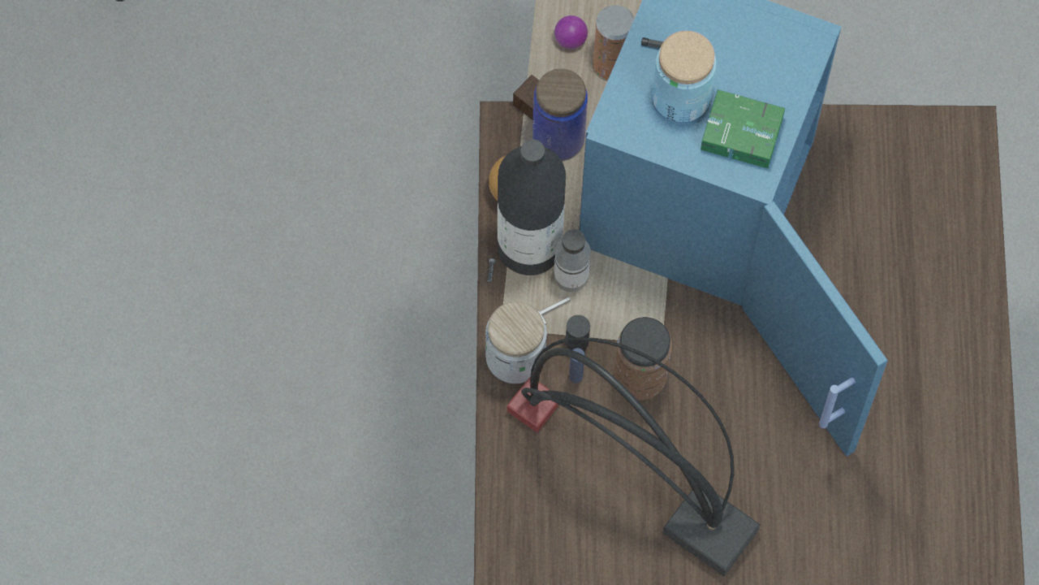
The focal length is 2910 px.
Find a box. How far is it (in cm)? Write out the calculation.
Position in the image: (743, 128)
Edge pixels: (708, 119), (776, 138)
Size in pixels = √((776 − 708)² + (138 − 119)²) = 71 px
Physical size ≈ 8.7 cm
Depth = focal length × physical size ÷ size in pixels = 2910 × 8.7 ÷ 71 = 356.6 cm
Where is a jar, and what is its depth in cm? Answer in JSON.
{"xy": [560, 112], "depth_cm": 386.6}
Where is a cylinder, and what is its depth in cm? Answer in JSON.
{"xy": [576, 368], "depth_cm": 383.3}
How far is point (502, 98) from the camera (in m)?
5.064
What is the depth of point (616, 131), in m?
3.639
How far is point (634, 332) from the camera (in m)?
3.765
